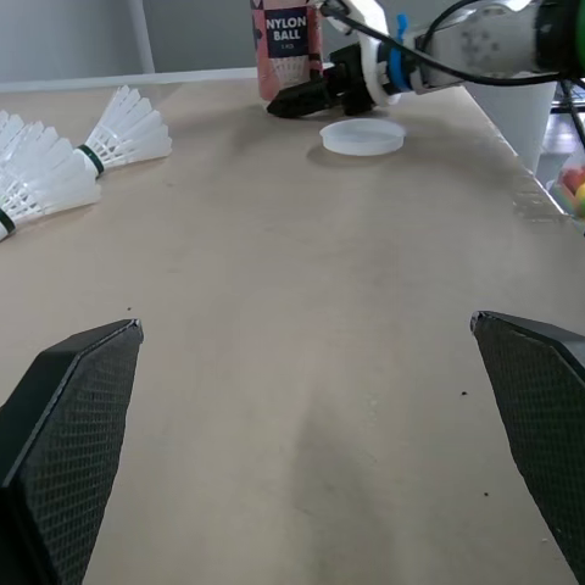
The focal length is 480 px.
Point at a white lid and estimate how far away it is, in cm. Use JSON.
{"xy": [365, 137], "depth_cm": 39.8}
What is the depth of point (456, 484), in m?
0.131
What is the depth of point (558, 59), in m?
0.320
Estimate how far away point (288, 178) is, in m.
0.345
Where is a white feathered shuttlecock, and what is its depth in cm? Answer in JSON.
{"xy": [131, 131], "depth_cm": 38.1}
